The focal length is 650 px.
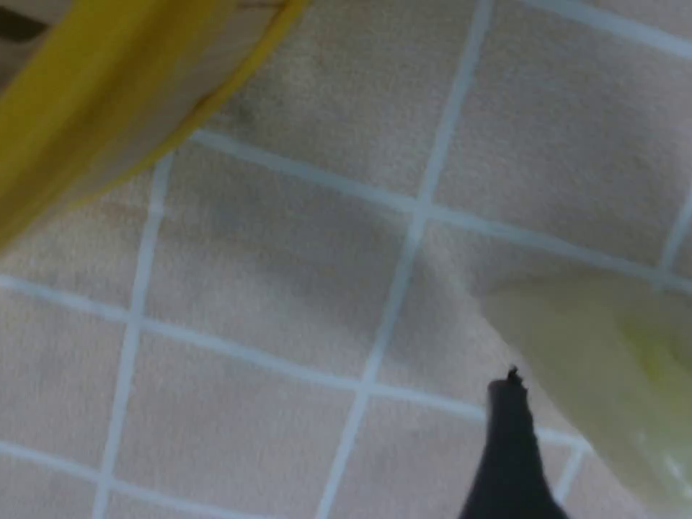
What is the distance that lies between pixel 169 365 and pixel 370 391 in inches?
1.62

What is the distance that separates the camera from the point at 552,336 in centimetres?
12.2

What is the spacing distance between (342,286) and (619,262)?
0.05m

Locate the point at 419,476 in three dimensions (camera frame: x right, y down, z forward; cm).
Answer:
(1.6, 4.6, 13.9)

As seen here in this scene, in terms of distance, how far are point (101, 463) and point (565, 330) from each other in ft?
0.33

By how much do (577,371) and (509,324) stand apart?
0.01 meters

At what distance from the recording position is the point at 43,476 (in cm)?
14.7

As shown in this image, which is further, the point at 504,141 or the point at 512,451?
the point at 504,141

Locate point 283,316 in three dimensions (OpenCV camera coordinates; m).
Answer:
(-0.012, 0.011, 0.130)

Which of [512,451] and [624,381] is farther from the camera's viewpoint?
[624,381]

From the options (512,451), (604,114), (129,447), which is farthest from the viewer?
(129,447)

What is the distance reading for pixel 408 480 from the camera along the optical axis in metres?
0.14

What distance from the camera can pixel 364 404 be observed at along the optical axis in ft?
0.44

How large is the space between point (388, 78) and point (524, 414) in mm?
61

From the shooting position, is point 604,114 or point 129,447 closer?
point 604,114

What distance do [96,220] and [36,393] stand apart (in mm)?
41

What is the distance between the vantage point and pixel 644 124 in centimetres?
11.3

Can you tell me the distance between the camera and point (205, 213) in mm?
125

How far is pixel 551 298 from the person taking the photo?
0.12m

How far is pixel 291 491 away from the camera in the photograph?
0.469ft

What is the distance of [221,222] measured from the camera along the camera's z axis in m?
0.12

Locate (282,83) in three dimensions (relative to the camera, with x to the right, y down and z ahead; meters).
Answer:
(-0.011, -0.031, 0.116)

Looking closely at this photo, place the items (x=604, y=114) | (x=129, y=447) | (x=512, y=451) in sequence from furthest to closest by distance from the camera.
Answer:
(x=129, y=447) → (x=604, y=114) → (x=512, y=451)
